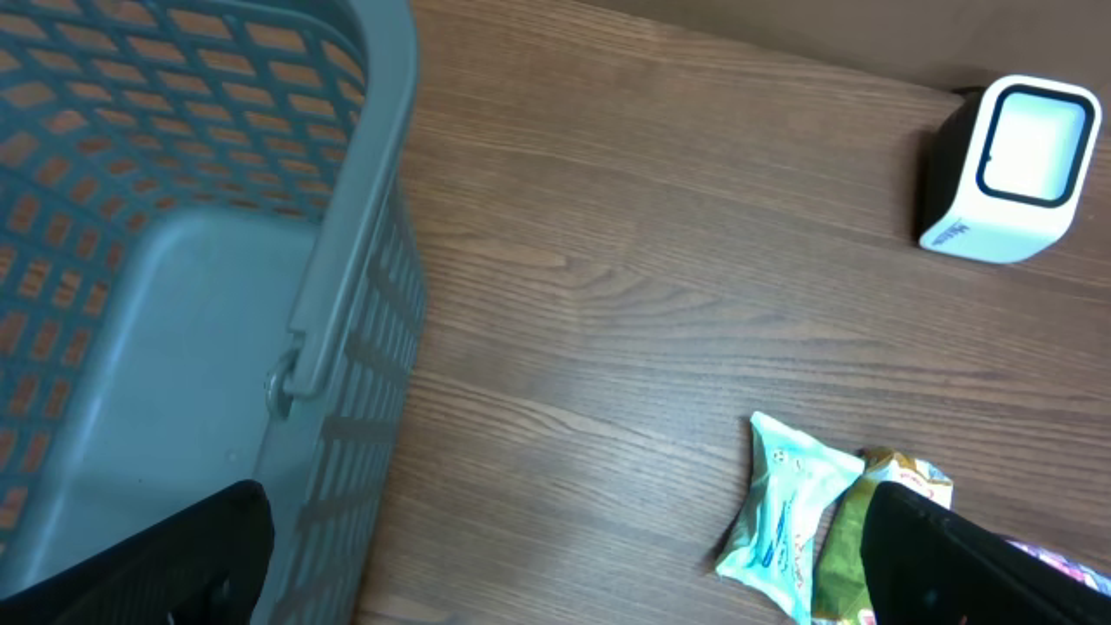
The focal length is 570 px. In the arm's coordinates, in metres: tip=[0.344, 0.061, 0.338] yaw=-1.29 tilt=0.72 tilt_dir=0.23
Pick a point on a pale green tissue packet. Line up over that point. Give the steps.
Pale green tissue packet: at (804, 471)
Where the gripper would land: (536, 478)
Gap right in the picture: about 0.193 m
Gap up in the picture: about 0.006 m
Picture right, in the arm's axes = (cos(yaw), sin(yaw)) = (cos(-1.29), sin(-1.29)) = (0.277, -0.961)
Picture up, in the arm's axes = (-sin(yaw), cos(yaw)) = (0.961, 0.277)
Move = gap right * picture right + gap up * picture up = 0.193 * (0.277, -0.961) + 0.006 * (0.961, 0.277) = (0.059, -0.184) m
Goal = tip + move = (0.344, 0.061) + (0.059, -0.184) = (0.403, -0.123) m
Length of the move = sqrt(0.059^2 + (-0.184)^2) = 0.193 m
Lined up already (within 0.02 m)? 0.193 >= 0.02, so no
